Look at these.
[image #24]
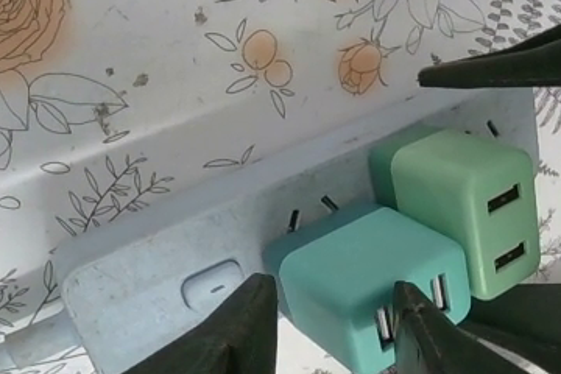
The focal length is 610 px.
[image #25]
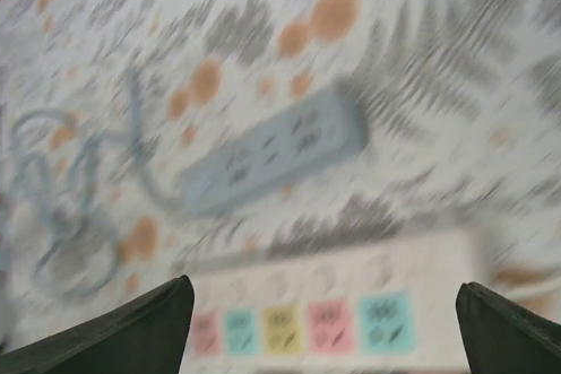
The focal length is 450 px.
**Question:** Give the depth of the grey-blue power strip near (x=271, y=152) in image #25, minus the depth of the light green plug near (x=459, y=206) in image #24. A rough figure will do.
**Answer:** 0.17 m

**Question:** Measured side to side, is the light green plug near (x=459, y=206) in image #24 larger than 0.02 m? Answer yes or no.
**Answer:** yes

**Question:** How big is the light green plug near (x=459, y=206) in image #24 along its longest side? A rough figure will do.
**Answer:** 0.05 m

